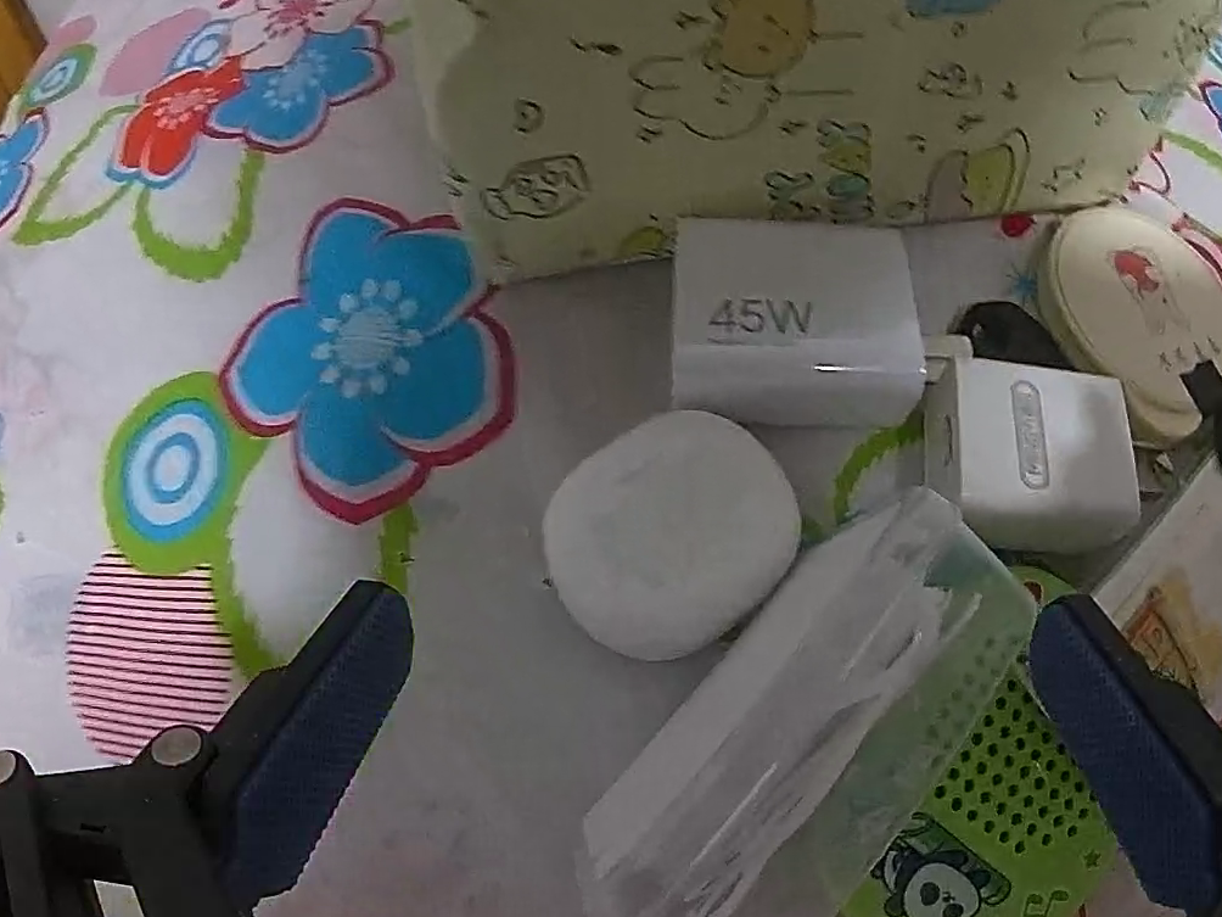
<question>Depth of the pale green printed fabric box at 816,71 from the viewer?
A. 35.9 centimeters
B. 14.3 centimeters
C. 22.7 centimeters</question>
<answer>B</answer>
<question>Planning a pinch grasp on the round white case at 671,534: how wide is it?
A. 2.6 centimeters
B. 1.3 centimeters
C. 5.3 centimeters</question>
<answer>C</answer>
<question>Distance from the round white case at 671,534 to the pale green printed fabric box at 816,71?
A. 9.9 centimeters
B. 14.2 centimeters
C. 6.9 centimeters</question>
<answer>A</answer>
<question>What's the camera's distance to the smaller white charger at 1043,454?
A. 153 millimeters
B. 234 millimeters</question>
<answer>A</answer>
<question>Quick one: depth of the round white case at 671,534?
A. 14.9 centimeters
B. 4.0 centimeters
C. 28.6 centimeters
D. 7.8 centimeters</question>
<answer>A</answer>
